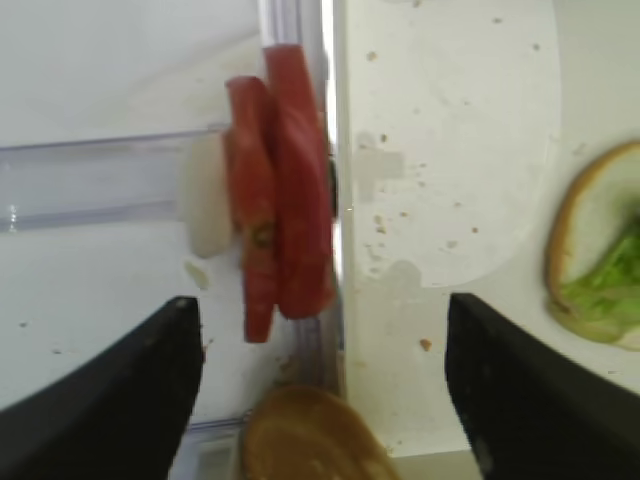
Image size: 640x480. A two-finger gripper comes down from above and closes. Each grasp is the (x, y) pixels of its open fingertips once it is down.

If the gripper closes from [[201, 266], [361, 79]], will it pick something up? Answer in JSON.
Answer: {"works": true}

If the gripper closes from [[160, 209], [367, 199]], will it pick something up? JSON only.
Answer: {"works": true}

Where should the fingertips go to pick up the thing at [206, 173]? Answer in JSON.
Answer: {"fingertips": [[169, 205], [360, 185]]}

